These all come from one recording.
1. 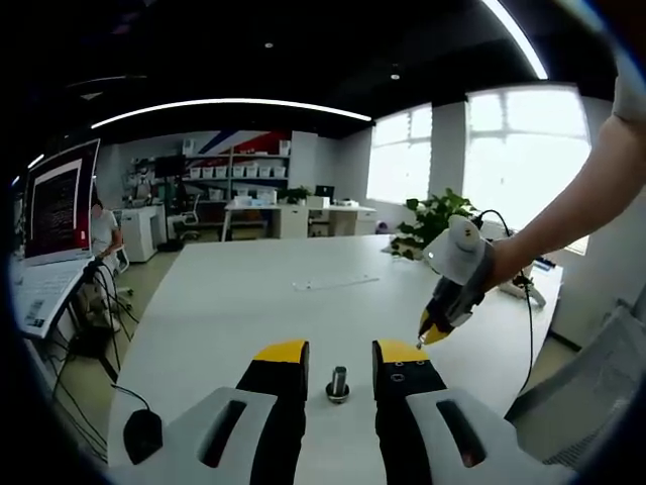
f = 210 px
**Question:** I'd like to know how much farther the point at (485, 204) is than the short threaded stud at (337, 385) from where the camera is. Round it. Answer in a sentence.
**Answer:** That's about 2.0 m.

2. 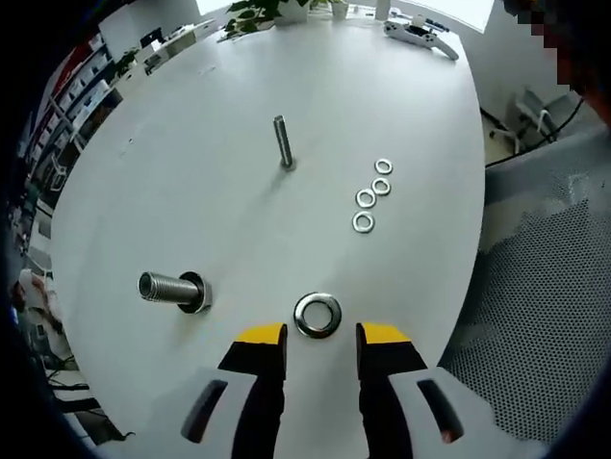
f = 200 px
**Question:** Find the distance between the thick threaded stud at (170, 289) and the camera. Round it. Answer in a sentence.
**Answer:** The depth is 0.1 m.

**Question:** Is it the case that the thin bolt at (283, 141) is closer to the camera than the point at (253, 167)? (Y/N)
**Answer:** Y

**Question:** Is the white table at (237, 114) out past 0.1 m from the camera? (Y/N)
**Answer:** Y

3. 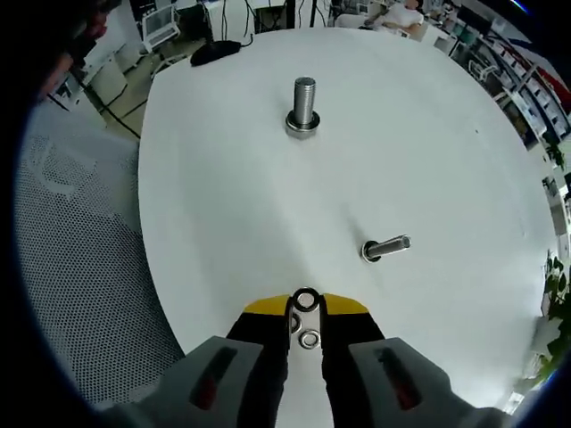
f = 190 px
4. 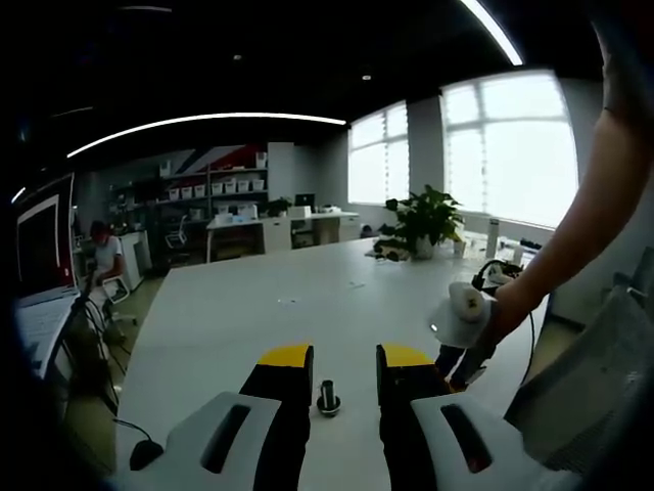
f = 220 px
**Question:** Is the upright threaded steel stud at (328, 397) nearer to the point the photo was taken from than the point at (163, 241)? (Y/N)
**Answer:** Y

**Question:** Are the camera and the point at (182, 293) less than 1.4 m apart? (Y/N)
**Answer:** Y

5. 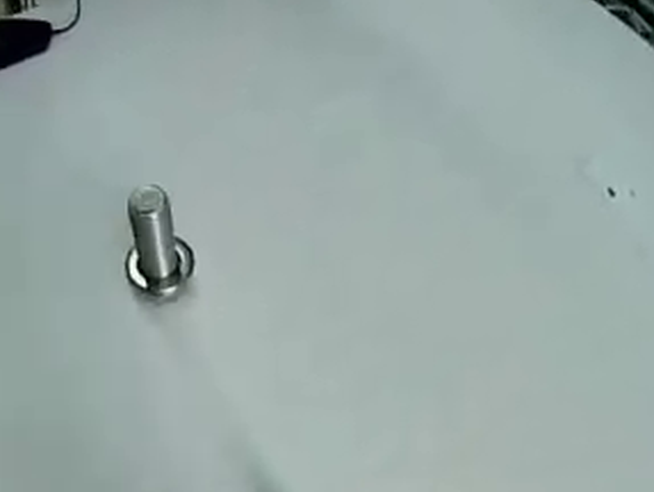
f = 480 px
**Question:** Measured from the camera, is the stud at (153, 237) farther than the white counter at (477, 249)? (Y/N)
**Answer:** N

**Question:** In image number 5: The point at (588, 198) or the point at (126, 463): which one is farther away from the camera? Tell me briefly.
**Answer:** Looks like the point at (588, 198).

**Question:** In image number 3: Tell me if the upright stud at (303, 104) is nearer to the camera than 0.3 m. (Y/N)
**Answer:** Y

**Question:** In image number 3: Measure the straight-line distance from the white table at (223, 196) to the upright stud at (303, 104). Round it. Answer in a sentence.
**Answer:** I'd say 0.1 m.

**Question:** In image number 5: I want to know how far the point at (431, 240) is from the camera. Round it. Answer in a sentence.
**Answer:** That's 0.3 m.

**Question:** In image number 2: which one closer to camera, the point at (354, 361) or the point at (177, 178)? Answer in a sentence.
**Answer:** That's the point at (354, 361).

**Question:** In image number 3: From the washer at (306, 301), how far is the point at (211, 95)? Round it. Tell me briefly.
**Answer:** Best guess: 0.3 m.

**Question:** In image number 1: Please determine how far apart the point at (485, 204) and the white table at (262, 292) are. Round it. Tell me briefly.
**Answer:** 2.9 m or so.

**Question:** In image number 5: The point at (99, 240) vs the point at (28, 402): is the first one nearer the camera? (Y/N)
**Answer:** N

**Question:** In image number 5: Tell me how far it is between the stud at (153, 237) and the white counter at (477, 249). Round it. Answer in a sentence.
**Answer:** My estimate is 0.2 m.

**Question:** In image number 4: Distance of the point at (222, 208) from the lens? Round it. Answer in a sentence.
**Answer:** I'd say 5.4 m.

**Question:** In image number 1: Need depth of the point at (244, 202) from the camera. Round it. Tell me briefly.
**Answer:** Roughly 3.3 m.

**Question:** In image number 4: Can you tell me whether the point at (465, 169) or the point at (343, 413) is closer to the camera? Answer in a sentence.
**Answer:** The point at (343, 413) is closer.

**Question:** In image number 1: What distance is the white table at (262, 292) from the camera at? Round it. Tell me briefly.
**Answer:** Around 0.6 m.

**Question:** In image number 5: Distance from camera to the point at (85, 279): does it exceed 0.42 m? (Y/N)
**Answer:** N

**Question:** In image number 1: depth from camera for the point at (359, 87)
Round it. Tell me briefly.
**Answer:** Roughly 3.2 m.

